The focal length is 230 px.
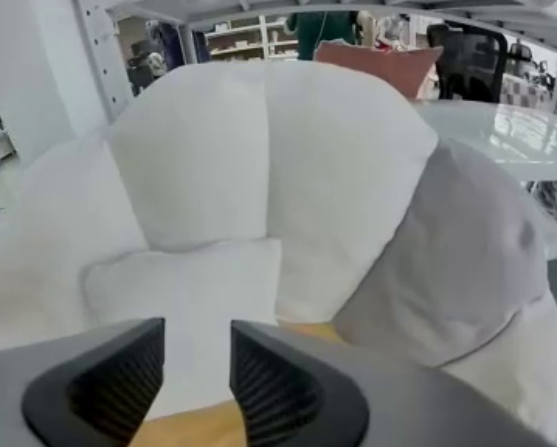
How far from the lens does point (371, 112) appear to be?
29.9 centimetres

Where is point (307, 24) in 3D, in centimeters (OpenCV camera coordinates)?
(27.3, -122.8, 124.6)

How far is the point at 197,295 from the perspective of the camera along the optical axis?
0.244 meters

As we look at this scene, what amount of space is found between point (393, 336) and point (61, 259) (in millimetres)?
443

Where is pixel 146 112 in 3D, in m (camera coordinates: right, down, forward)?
(-0.171, -0.154, 0.261)

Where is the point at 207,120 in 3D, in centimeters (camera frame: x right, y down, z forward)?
(-8.5, -13.2, 27.1)

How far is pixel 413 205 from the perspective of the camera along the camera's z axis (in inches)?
11.97

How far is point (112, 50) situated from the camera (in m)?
0.284

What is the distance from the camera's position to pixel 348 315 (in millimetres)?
348

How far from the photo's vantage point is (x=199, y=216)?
286 millimetres

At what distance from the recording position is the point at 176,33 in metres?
0.675

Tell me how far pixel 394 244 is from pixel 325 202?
0.352 ft

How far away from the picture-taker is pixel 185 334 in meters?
0.230

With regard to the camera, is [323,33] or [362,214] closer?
[362,214]

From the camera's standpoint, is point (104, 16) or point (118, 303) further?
point (104, 16)

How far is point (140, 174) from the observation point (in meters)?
0.265

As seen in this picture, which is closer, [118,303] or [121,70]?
[118,303]

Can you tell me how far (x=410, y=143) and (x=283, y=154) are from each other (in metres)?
0.170

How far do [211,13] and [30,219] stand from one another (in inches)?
35.02

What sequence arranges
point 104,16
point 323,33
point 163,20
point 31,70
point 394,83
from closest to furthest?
point 31,70 < point 104,16 < point 163,20 < point 394,83 < point 323,33

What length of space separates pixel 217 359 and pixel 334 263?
0.188 metres

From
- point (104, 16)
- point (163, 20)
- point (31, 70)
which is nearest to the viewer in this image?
point (31, 70)

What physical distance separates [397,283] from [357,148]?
17.6cm
